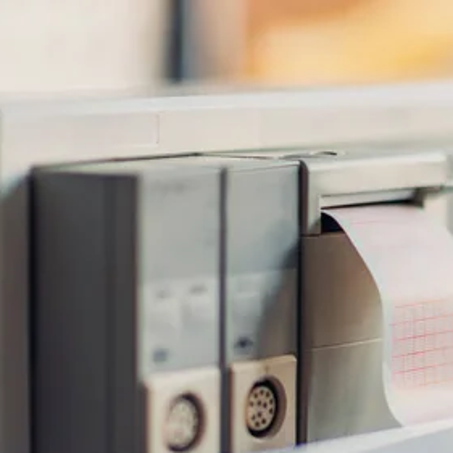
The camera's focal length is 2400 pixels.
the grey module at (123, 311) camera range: 29.6 inches
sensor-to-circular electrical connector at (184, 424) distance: 30.2 inches
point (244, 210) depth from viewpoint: 30.8 inches
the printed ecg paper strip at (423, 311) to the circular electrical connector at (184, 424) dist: 3.8 inches
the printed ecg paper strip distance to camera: 32.0 inches
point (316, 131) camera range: 34.9 inches
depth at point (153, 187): 29.5 inches
